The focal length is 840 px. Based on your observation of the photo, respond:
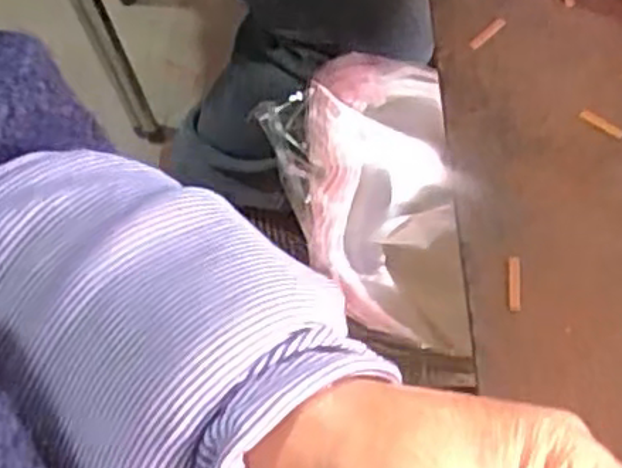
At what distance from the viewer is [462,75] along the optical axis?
1.245ft

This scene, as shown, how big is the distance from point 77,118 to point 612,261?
221 millimetres

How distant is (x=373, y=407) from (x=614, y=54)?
0.231 m

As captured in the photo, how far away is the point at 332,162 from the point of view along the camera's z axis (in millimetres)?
856

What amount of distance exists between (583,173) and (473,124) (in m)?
0.054

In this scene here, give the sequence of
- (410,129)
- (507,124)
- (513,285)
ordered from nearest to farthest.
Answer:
(513,285)
(507,124)
(410,129)

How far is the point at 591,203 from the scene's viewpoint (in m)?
0.347

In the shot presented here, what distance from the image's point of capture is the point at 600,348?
1.040 ft

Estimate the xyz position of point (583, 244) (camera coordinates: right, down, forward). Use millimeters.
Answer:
(114, 5, 339)

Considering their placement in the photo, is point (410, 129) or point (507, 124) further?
point (410, 129)

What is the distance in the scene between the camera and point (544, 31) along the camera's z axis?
0.384 meters

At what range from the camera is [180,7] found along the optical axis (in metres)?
1.447

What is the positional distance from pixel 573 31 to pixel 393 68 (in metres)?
0.452

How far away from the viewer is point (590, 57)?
378mm

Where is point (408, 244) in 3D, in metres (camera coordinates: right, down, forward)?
(0.109, 0.011, 0.917)

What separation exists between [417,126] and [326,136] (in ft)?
0.349

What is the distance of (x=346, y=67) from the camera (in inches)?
32.83

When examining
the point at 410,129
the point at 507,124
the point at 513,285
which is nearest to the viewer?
the point at 513,285

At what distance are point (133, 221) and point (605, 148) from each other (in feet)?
0.665

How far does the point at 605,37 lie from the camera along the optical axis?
15.00 inches

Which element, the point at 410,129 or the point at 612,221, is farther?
the point at 410,129

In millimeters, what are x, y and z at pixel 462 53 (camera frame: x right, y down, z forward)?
(71, -85, 384)
